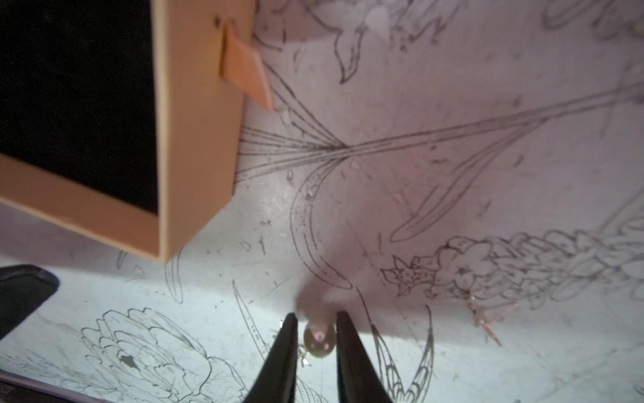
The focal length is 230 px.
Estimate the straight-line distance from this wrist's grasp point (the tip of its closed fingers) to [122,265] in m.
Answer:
0.099

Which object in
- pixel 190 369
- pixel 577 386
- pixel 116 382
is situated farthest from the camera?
pixel 116 382

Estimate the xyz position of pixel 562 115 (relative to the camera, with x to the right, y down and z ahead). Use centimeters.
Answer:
(5.8, -1.8, 5.3)

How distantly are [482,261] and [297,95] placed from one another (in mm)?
74

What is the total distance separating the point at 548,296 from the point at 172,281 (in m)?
0.148

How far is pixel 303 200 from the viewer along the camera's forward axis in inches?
2.98

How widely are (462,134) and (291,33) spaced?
0.050 metres

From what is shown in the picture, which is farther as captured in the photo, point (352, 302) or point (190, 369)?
point (190, 369)

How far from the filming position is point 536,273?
70 millimetres

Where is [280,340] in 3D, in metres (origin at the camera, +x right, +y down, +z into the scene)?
(-0.012, 0.046, 0.078)

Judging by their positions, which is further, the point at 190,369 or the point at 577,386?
the point at 190,369

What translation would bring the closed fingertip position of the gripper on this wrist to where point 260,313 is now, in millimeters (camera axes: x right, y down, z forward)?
(-27, -1, 10)

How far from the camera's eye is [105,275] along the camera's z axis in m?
0.118

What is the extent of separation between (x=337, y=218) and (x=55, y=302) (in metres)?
0.190

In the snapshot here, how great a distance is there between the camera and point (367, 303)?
8.9 centimetres

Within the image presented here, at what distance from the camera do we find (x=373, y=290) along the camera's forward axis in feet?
0.282

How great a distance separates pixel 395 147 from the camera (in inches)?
2.48

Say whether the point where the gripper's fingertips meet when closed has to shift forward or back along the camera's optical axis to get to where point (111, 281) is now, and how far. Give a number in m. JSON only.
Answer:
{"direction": "forward", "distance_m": 0.024}

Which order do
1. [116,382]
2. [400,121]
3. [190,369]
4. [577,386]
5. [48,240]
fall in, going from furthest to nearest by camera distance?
[116,382], [190,369], [48,240], [577,386], [400,121]

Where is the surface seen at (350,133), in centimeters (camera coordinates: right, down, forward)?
(1.0, -1.7, 6.4)

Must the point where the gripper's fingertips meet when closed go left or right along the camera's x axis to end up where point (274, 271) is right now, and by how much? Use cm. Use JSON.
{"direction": "left", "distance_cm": 1.7}

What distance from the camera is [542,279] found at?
7.1 cm

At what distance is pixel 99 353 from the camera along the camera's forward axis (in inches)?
6.33

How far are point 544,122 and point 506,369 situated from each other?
3.54 inches

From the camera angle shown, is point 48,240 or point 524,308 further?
point 48,240

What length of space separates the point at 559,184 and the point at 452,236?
0.092 ft

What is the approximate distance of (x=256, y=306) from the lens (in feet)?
0.340
